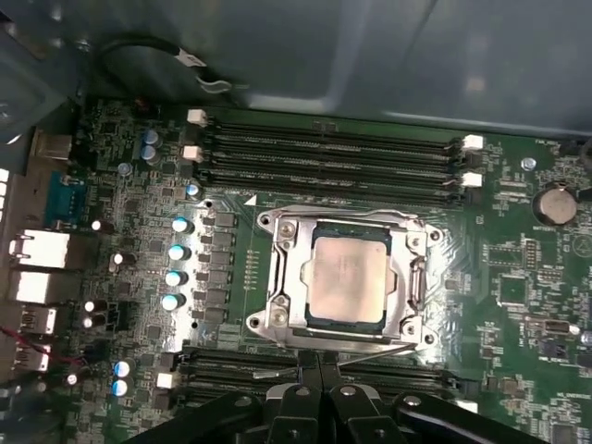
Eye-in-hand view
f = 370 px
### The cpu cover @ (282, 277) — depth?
19.5 centimetres.

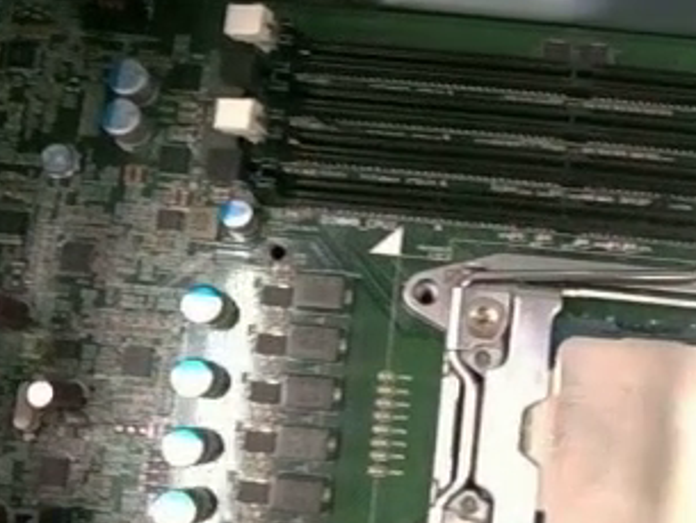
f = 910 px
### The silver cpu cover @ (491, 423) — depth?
17.9 centimetres.

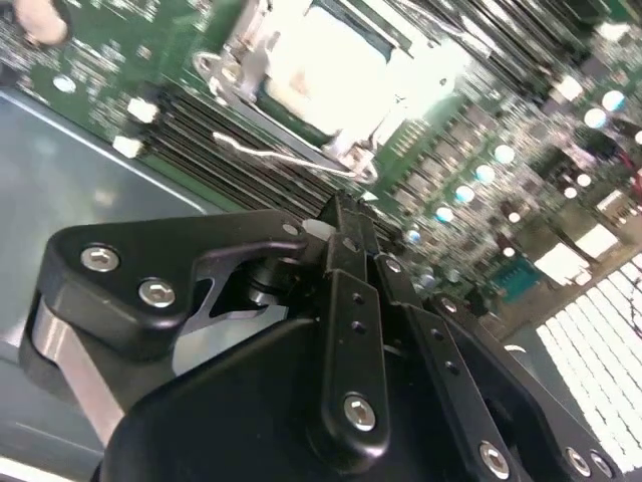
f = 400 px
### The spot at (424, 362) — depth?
8.3 centimetres.

